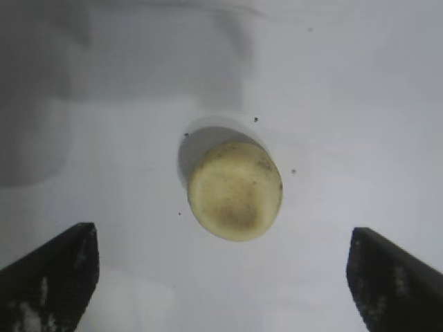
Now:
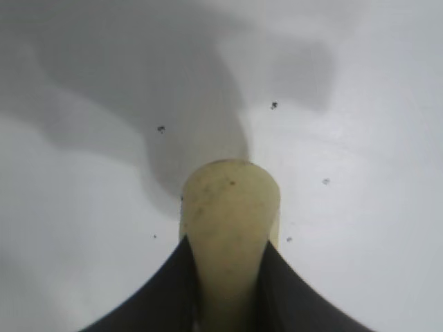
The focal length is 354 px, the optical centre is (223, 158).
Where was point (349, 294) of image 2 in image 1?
[314, 260]
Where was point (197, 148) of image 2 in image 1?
[207, 150]
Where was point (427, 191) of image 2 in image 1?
[355, 178]
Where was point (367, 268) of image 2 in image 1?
[324, 237]
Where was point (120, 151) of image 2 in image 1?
[159, 152]
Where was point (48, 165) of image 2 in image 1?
[115, 162]
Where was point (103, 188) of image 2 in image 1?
[147, 177]
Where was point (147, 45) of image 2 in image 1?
[179, 88]
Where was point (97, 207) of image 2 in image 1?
[143, 191]
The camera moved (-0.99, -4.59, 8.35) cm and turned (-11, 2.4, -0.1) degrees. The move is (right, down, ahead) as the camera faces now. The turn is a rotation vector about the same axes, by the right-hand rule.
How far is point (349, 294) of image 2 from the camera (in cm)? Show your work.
In image 1: (314, 260)
Lens distortion: small
With the camera's turn undone = (314, 260) rotated by (11, -2.4, 0.1) degrees = (295, 189)
Disparity in y = 189 − 294 = -105 px
Pixels from centre = 189 − 158 = 31 px
Depth = (focal length × move down − pixels from centre × move ahead) / disparity = (354 × (-4.59) − 31 × 8.35) / (-105) = (-1624.86 − 258.85) / (-105) = -1883.71 / (-105) = 17.9 cm
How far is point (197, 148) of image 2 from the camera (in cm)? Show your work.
In image 1: (207, 150)
Lens distortion: small
With the camera's turn undone = (207, 150) rotated by (11, -2.4, 0.1) degrees = (192, 81)
Disparity in y = 81 − 148 = -67 px
Pixels from centre = 81 − 158 = -77 px
Depth = (focal length × move down − pixels from centre × move ahead) / disparity = (354 × (-4.59) − (-77) × 8.35) / (-67) = (-1624.86 − (-642.95)) / (-67) = -981.91 / (-67) = 14.7 cm
